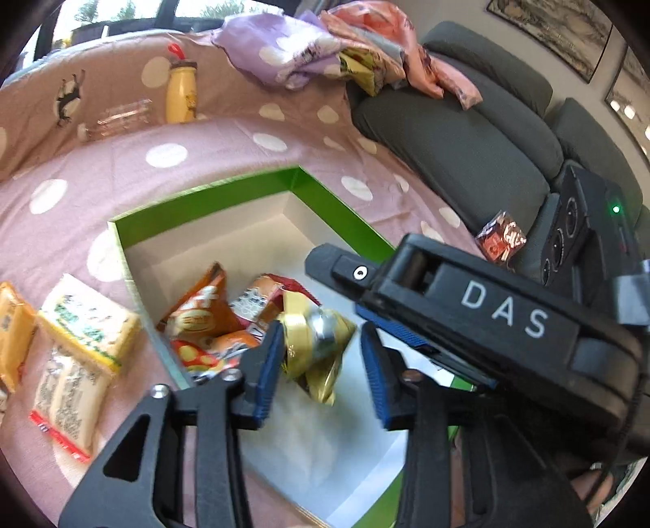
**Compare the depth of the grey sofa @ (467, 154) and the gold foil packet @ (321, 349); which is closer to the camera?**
gold foil packet

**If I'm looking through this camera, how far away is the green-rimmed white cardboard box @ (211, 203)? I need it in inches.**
8.1

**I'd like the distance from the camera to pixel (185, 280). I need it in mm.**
205

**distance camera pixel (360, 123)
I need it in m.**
0.709

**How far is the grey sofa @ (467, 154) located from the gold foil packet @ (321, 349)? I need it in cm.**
72.6

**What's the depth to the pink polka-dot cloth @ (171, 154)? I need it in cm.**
30.2

